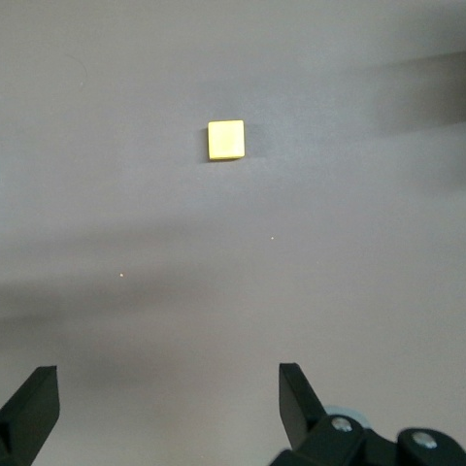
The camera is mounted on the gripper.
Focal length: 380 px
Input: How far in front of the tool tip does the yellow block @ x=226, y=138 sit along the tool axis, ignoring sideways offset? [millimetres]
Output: roughly 370 mm
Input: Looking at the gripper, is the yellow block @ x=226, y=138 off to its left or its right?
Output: right
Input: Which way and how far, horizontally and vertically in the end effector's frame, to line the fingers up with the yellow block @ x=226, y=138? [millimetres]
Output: right: 59 mm / up: 150 mm
